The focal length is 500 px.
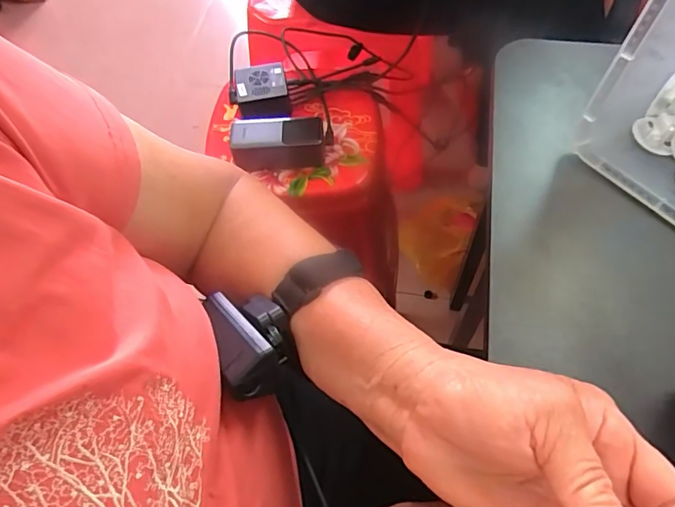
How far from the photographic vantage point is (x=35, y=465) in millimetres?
189

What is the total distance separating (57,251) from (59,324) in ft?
0.098

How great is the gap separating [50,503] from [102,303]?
79 millimetres

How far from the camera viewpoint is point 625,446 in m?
0.208

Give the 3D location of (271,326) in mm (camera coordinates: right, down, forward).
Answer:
(-38, 43, 291)

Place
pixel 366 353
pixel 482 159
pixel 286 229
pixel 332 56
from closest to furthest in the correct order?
pixel 366 353, pixel 286 229, pixel 332 56, pixel 482 159

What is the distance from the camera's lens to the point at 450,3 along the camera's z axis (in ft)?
2.749

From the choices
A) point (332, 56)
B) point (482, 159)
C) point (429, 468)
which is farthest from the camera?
point (482, 159)

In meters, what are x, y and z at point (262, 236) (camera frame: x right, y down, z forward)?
(-0.050, -0.012, 0.334)

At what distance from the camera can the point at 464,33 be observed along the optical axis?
0.886m

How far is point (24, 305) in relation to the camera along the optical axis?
189mm

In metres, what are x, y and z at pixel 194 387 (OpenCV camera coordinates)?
(-0.071, 0.066, 0.246)

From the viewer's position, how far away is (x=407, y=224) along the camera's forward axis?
1.070 meters

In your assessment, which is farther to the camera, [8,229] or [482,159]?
[482,159]

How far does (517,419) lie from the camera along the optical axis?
205 millimetres

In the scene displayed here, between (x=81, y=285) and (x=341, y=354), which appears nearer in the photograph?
(x=81, y=285)

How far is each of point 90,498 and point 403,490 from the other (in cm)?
37.4

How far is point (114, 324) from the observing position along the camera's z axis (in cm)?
21.8

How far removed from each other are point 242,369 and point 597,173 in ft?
0.886

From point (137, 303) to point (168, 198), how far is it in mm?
92

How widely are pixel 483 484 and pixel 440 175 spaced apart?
44.07 inches

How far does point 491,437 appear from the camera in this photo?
20.9 cm
